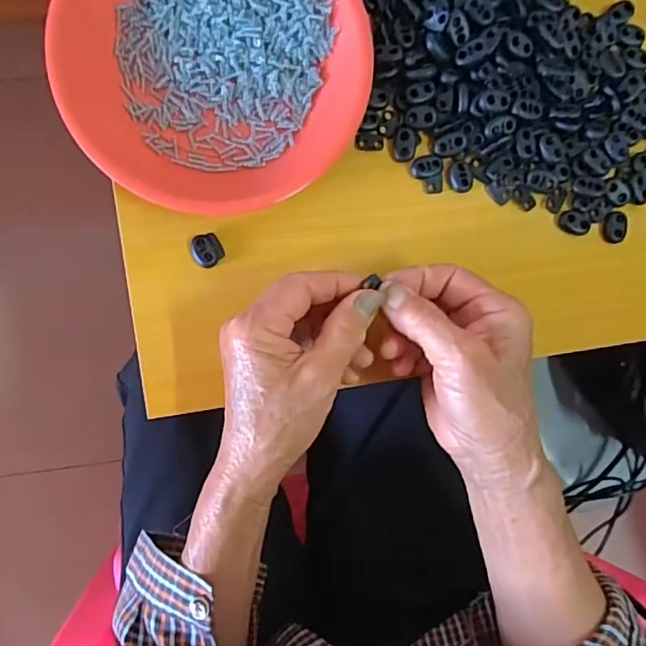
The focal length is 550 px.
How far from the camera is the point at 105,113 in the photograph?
351 mm

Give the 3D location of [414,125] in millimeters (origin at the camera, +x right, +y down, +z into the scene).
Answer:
(59, -129, 390)

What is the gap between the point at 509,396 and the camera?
0.983ft

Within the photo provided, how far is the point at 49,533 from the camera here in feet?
2.512

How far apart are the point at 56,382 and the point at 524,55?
732mm

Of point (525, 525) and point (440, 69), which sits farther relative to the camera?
point (440, 69)

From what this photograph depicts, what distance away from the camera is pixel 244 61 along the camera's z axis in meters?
0.371

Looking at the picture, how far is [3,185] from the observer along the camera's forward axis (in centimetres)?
78.9

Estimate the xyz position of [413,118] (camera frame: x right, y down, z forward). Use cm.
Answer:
(5.8, -13.3, 39.0)

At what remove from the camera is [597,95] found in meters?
0.409

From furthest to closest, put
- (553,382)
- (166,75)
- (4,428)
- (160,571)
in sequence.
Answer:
(4,428) > (553,382) > (166,75) > (160,571)

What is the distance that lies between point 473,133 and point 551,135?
0.176 ft

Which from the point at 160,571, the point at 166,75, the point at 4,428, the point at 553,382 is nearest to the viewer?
the point at 160,571

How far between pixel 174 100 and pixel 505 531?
0.342m

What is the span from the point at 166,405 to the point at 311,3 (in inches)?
10.84

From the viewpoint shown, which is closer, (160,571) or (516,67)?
(160,571)

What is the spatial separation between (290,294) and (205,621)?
0.193 meters

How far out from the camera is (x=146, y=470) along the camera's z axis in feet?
1.341

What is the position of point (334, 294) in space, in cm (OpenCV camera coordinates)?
(0.5, -1.5, 32.1)

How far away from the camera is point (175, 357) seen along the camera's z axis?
13.87 inches

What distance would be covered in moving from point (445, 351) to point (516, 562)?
14.3cm

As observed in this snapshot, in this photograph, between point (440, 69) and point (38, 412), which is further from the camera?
point (38, 412)

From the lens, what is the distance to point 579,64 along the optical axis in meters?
0.411
